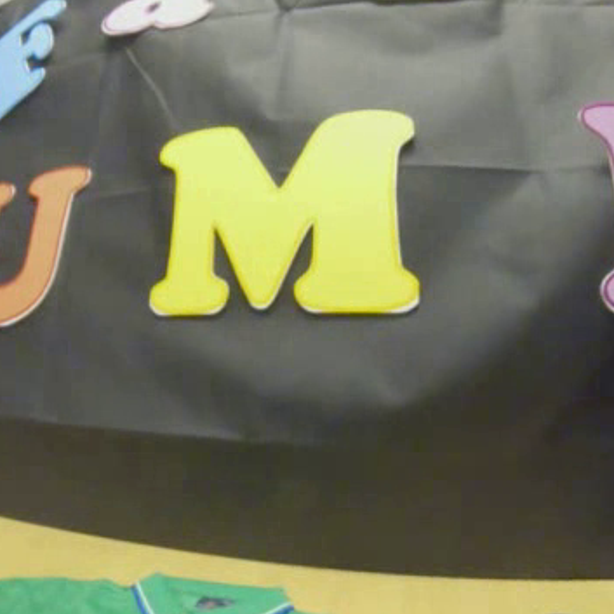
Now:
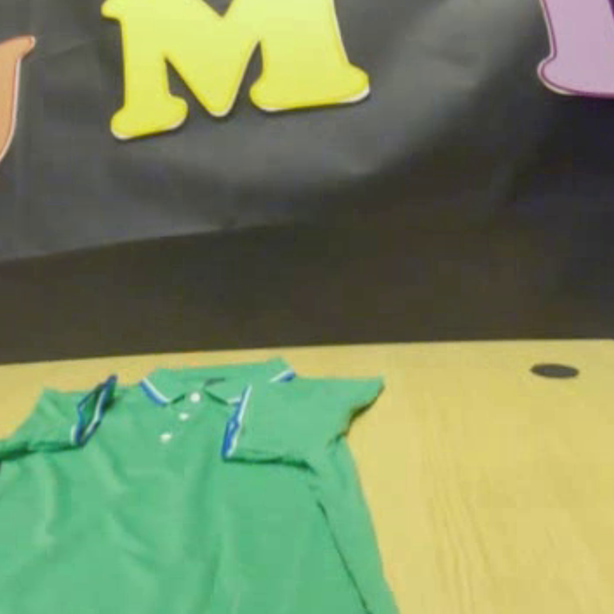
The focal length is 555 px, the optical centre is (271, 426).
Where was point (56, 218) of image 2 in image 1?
[81, 385]
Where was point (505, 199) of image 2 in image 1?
[543, 432]
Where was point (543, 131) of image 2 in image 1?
[597, 359]
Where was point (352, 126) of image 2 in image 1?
[395, 341]
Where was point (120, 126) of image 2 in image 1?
[159, 299]
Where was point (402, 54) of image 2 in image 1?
[460, 257]
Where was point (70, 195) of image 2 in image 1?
[99, 364]
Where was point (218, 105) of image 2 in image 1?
[260, 295]
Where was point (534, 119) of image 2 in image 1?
[590, 344]
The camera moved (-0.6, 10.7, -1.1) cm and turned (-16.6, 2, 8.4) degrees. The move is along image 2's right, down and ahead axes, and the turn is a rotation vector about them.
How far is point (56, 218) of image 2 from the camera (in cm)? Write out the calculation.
Same point in image 1: (81, 385)
Lens distortion: too large to triangulate
Depth by eye: about 70.4 cm
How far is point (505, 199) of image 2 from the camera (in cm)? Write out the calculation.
Same point in image 1: (543, 432)
Lens distortion: too large to triangulate
Depth by eye: about 57.1 cm
